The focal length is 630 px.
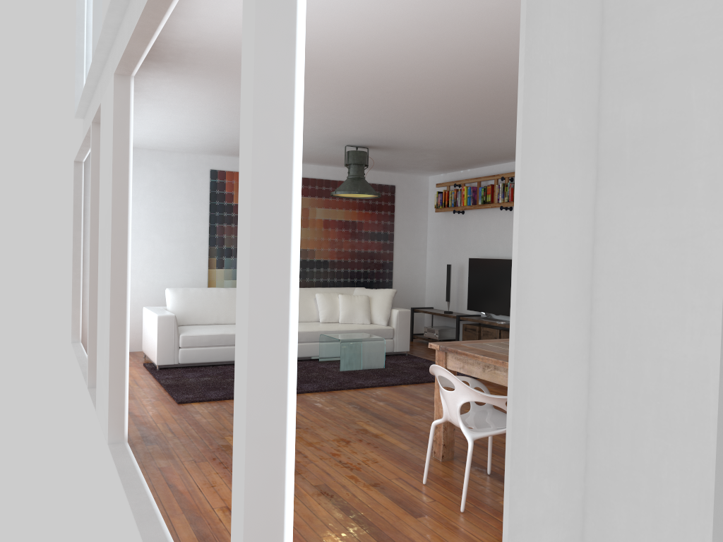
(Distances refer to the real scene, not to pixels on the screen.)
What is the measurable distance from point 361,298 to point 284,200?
6.66 metres

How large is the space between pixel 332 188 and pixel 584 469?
331 inches

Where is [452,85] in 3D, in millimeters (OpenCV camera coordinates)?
(650, -1322, 4450)

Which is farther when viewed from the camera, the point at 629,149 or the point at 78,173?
the point at 78,173

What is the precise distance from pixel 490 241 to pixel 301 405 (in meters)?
4.08

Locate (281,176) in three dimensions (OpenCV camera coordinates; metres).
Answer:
(-0.16, -0.19, 1.26)

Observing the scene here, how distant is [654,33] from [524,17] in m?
0.11

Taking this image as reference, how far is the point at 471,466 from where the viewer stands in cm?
386

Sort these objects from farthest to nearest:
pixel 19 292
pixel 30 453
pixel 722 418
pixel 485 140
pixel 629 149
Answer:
pixel 19 292
pixel 30 453
pixel 485 140
pixel 629 149
pixel 722 418

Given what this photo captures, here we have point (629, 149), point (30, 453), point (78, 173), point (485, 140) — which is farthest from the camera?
point (30, 453)

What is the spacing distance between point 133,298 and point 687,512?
7828 mm

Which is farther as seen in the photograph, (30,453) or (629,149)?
(30,453)

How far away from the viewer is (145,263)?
776 cm

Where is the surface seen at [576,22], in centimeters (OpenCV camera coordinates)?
(20, -23, 57)

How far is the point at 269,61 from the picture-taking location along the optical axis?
1.24 metres

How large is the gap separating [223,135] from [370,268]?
10.8 feet

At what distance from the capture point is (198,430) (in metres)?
4.46

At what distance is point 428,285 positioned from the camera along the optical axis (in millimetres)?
9606

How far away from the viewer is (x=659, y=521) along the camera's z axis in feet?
1.75

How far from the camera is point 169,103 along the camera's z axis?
526 centimetres

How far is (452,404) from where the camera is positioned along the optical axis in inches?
130

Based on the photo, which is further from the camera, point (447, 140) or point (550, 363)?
point (447, 140)

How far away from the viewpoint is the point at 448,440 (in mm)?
3939
